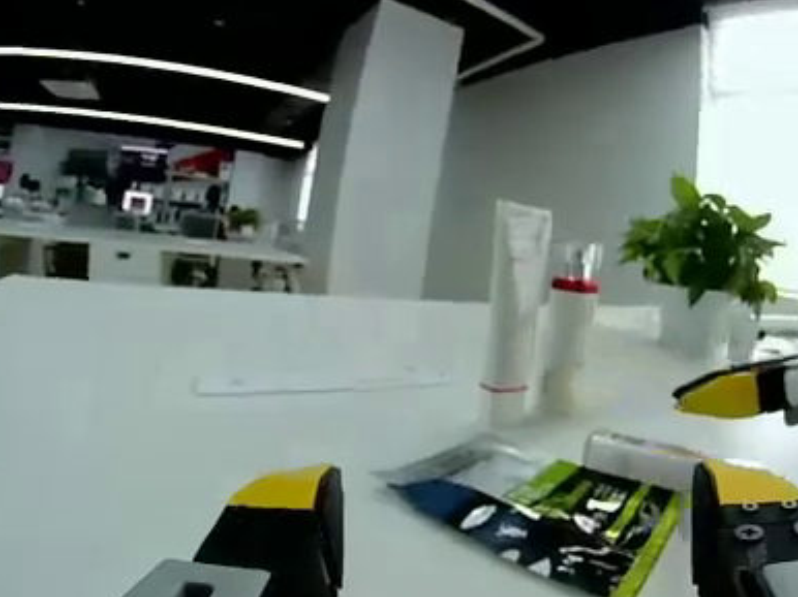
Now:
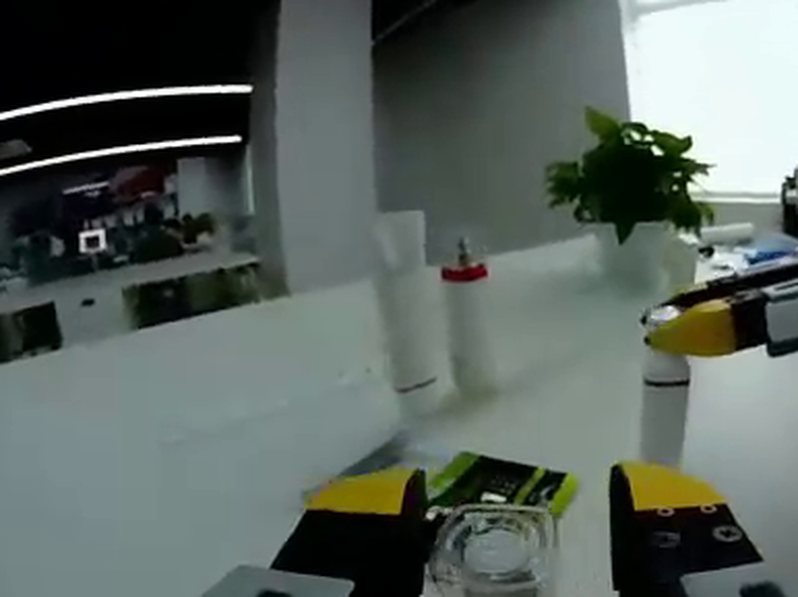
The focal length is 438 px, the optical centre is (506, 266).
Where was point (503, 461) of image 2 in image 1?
[605, 473]
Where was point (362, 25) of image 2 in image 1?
[450, 59]
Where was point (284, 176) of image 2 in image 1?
[345, 188]
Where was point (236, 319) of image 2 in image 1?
[287, 300]
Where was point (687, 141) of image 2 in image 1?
[764, 218]
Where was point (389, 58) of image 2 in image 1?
[470, 98]
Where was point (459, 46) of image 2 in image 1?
[540, 99]
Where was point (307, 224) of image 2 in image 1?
[358, 240]
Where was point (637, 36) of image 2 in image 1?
[713, 118]
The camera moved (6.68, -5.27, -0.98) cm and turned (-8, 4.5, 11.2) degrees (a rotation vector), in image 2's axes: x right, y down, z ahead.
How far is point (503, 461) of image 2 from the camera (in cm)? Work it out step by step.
Same point in image 1: (605, 473)
Lens distortion: too large to triangulate
Estimated depth ≈ 28.8 cm
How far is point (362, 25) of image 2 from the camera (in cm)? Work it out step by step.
Same point in image 1: (450, 59)
Lens distortion: too large to triangulate
Estimated depth ≈ 266.7 cm
